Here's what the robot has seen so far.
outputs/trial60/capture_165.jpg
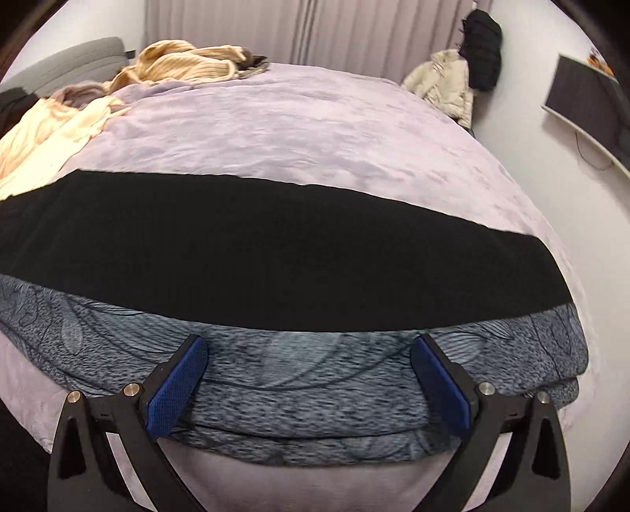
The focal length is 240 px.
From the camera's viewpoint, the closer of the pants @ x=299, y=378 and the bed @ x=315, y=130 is the pants.
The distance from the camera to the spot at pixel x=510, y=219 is 9.8 inches.
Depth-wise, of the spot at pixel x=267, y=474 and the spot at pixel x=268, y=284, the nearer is the spot at pixel x=267, y=474.
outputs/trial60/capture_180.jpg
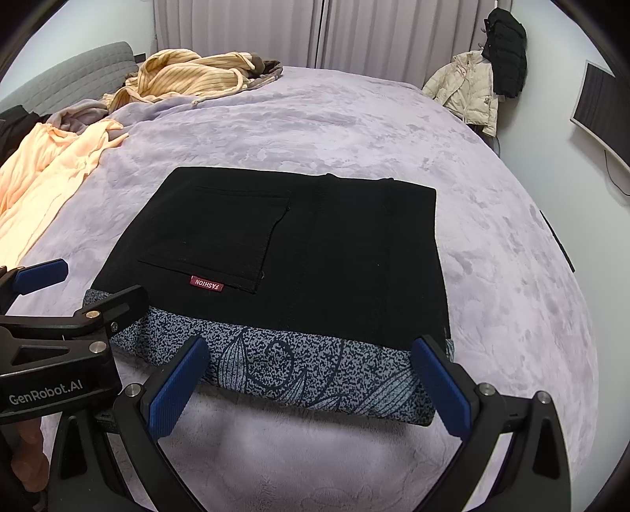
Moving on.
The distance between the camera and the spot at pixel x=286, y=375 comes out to 4.5 inches.
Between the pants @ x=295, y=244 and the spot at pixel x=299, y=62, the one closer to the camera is the pants @ x=295, y=244.
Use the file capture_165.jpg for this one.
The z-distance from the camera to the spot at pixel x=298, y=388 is 3.6 inches.
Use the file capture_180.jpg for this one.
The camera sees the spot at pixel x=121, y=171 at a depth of 12.6 inches.
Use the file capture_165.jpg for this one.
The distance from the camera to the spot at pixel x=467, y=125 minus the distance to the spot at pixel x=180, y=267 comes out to 42.2 inches.
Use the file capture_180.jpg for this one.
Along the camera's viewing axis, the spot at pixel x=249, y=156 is 12.9 inches out.
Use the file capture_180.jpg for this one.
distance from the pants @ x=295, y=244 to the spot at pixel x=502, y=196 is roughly 16.9 inches
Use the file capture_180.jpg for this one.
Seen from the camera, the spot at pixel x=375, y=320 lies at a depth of 5.1 inches.
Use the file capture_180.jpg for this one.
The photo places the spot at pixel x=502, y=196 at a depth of 13.2 inches.
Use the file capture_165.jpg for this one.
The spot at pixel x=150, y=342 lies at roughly 3.8 inches from the camera.
